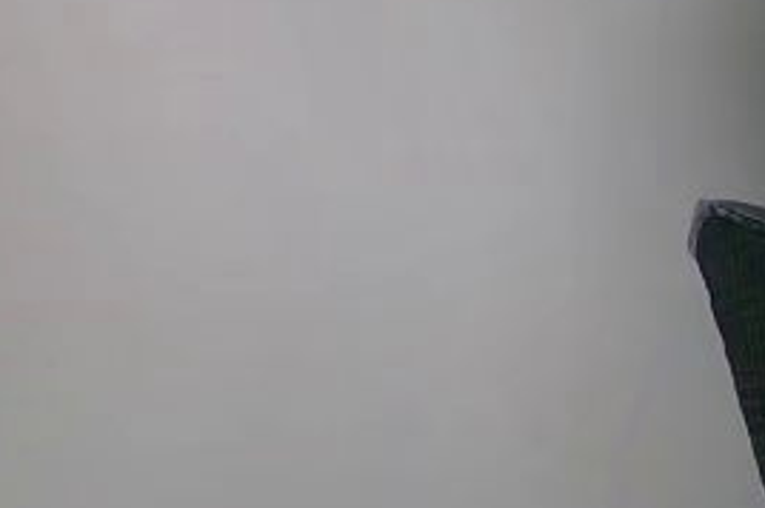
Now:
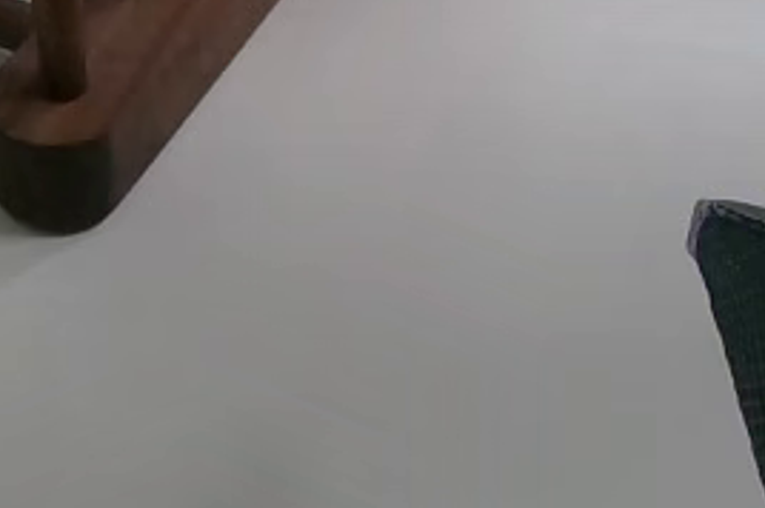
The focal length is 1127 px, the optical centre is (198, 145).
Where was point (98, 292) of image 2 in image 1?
out of view
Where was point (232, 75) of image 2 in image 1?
out of view
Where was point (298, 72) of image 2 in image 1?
out of view
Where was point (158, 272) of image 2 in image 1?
out of view
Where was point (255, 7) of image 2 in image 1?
out of view
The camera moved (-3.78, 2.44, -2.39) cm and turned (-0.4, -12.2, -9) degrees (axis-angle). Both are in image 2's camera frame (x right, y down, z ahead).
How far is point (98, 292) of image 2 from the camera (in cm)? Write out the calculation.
In image 1: out of view, so can't triangulate
Estimated depth ~ 18.3 cm
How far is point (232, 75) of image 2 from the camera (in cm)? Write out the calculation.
In image 1: out of view, so can't triangulate
Estimated depth ~ 22.5 cm
